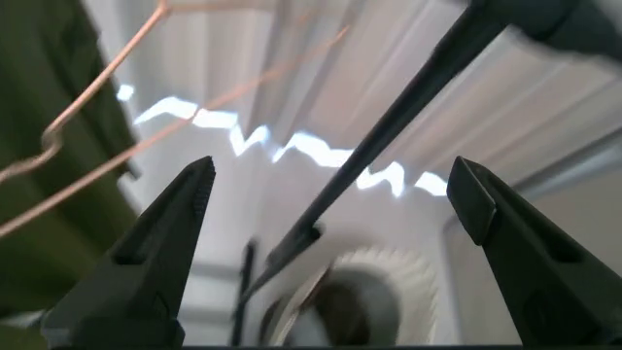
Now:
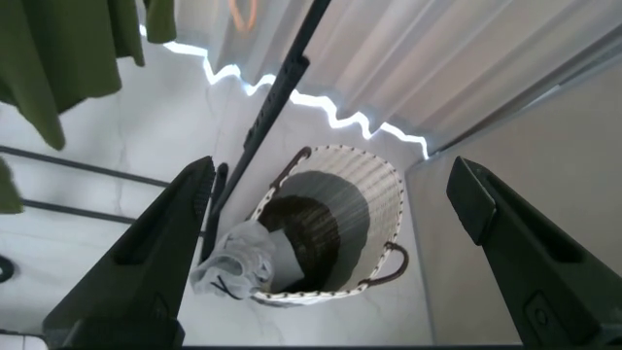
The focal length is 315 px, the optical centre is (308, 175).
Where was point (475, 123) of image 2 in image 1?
[523, 175]
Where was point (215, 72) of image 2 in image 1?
[245, 138]
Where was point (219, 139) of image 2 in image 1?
[248, 210]
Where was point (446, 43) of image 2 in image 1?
[486, 104]
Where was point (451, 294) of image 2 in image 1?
out of view
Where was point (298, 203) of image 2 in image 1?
[327, 284]
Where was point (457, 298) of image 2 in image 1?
out of view
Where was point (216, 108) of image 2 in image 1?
[245, 177]
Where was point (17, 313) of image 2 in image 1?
out of view
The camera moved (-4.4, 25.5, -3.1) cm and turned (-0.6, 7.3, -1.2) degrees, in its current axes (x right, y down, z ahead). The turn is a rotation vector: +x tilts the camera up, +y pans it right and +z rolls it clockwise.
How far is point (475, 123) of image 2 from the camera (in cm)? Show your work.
Same point in image 1: (523, 175)
Lens distortion: small
Corrected for the turn = (523, 175) rotated by (0.6, -7.3, 1.2) degrees = (469, 176)
Shift in y = 176 − 123 = 53 px
Pixels from centre = 176 − 175 = 1 px
Depth = (focal length × move down − pixels from centre × move ahead) ÷ shift = (315 × 25.5 − 1 × (-3.1)) ÷ 53 = (8032.5 − (-3.1)) ÷ 53 = 8035.6 ÷ 53 = 151.6 cm
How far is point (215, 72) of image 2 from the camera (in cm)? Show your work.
Same point in image 1: (245, 138)
Lens distortion: small
Corrected for the turn = (245, 138) rotated by (0.6, -7.3, 1.2) degrees = (203, 132)
Shift in y = 132 − 72 = 60 px
Pixels from centre = 132 − 175 = -43 px
Depth = (focal length × move down − pixels from centre × move ahead) ÷ shift = (315 × 25.5 − (-43) × (-3.1)) ÷ 60 = (8032.5 − 133.3) ÷ 60 = 7899.2 ÷ 60 = 131.7 cm
